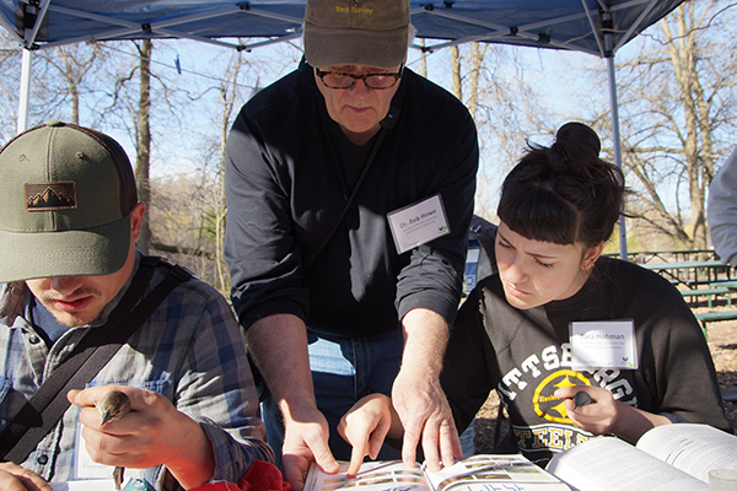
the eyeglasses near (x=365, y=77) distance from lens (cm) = 118
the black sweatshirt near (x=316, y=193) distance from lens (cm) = 126
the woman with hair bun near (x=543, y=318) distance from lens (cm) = 129
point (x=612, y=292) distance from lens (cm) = 128
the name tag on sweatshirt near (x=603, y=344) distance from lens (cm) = 124
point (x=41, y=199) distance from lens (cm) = 101
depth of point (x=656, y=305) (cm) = 123
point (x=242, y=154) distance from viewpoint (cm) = 126
